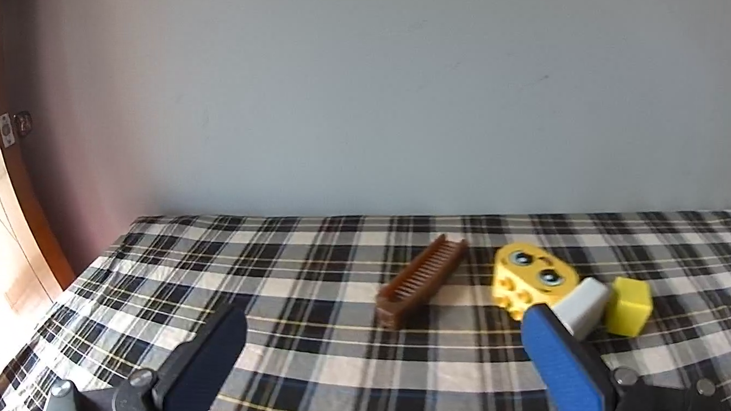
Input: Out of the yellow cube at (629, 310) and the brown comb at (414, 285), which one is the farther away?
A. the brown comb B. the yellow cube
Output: A. the brown comb
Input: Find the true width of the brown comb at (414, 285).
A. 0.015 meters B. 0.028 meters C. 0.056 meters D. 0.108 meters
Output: B. 0.028 meters
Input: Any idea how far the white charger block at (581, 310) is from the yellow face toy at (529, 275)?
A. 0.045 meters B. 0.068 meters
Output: A. 0.045 meters
